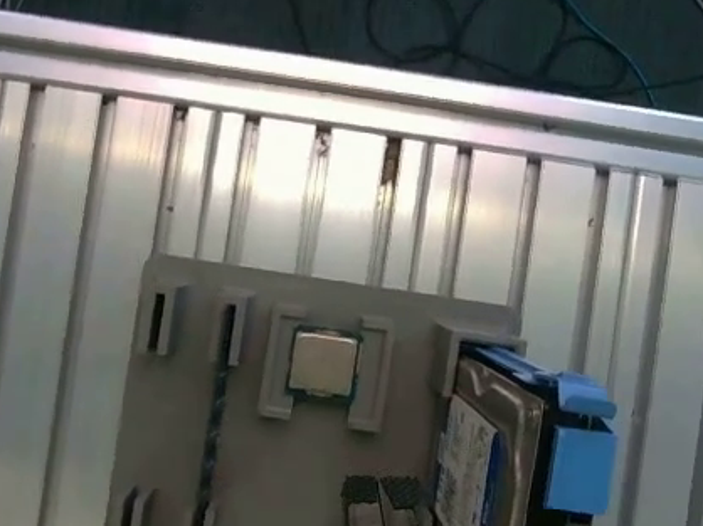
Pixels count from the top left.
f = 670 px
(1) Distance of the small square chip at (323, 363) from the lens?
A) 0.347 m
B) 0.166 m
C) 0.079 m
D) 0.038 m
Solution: A) 0.347 m
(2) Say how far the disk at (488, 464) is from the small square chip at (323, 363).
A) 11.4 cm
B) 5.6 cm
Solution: A) 11.4 cm
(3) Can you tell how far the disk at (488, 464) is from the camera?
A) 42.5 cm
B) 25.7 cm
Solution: B) 25.7 cm
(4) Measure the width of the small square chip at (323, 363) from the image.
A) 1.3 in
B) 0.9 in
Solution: A) 1.3 in
